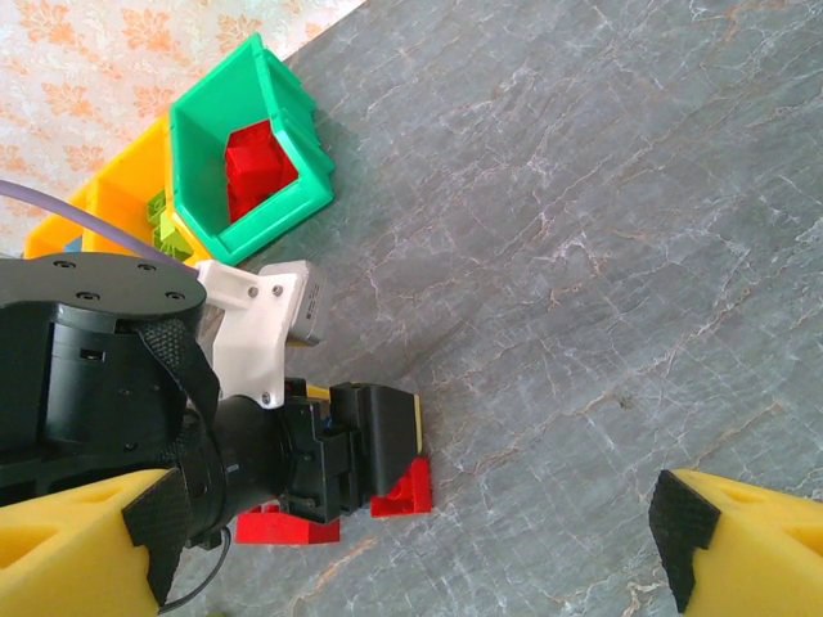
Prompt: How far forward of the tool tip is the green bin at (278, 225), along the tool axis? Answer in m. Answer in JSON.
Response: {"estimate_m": 0.336}

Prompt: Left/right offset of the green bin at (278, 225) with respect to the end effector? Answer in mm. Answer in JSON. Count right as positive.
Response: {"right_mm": -116}

